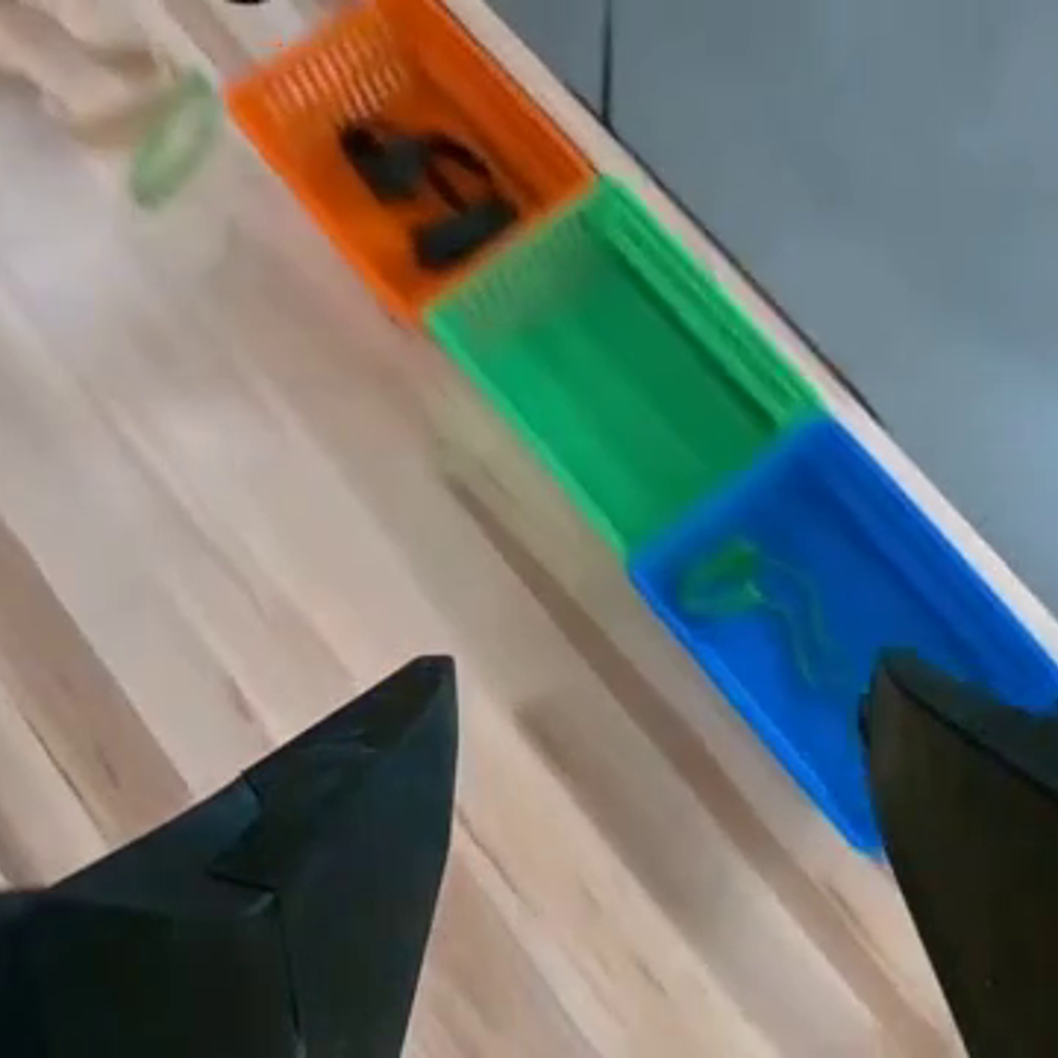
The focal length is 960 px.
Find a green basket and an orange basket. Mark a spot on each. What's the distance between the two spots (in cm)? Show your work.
Green basket: pixel (627, 365), depth ~ 47.9 cm
Orange basket: pixel (392, 69), depth ~ 50.0 cm
Offset in the image plane ~ 20.1 cm
Depth offset = 50.0 - 47.9 = 2.1 cm
Distance = sqrt(offset in the image plane**2 + depth offset**2) = sqrt(20.1**2 + 2.1**2) = 20.2 cm
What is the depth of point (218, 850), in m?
0.063
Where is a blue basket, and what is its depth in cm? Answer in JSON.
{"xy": [803, 574], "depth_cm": 45.2}
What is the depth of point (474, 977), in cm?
41.7
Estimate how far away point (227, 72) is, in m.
0.523
